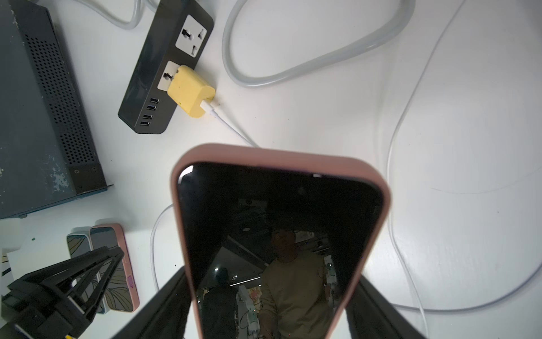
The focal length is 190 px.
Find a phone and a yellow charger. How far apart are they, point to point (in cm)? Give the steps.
Phone: at (121, 297), depth ≈ 33.7 cm
Yellow charger: at (189, 89), depth ≈ 22.7 cm
Offset across the image ≈ 34.4 cm
Depth offset = 33.7 - 22.7 = 11.0 cm
Total distance = √(offset across the image² + depth offset²) = √(34.4² + 11.0²) = 36.1 cm
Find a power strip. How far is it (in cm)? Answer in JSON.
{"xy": [181, 26], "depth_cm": 20.6}
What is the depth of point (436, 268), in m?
0.191
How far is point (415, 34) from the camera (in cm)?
17.7
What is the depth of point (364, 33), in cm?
18.9
